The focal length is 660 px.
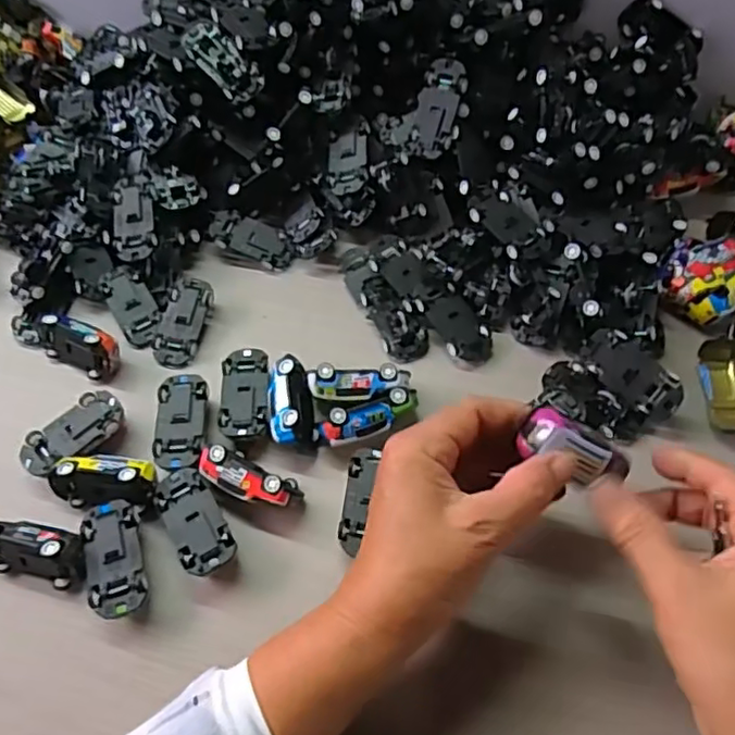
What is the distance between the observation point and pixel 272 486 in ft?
1.172

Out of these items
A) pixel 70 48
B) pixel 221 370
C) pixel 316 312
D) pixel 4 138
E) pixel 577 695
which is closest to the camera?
pixel 577 695

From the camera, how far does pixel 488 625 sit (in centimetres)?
34.1

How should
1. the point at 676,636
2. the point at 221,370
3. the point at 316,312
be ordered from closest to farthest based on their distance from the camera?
the point at 676,636
the point at 221,370
the point at 316,312

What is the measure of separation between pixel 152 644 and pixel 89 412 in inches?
5.57

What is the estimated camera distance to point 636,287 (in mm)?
426

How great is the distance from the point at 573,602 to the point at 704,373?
6.56 inches

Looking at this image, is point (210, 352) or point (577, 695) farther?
point (210, 352)

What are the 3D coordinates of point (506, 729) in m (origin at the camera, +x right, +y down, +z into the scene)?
(0.067, 0.176, 0.321)

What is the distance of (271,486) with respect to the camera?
0.358 meters

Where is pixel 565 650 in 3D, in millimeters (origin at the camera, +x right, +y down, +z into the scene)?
(100, 143, 333)

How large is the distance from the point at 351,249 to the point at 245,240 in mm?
78

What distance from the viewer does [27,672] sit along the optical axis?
0.336 m

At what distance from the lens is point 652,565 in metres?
0.273

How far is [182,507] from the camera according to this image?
1.186 ft

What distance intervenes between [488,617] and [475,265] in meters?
0.221

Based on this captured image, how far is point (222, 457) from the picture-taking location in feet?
1.209

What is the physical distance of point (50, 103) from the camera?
52.1 centimetres

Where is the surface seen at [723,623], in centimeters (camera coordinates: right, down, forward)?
(13.5, 9.7, 25.2)

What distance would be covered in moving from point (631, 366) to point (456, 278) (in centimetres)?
12.2

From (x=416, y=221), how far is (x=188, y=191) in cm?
16.3

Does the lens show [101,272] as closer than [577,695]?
No
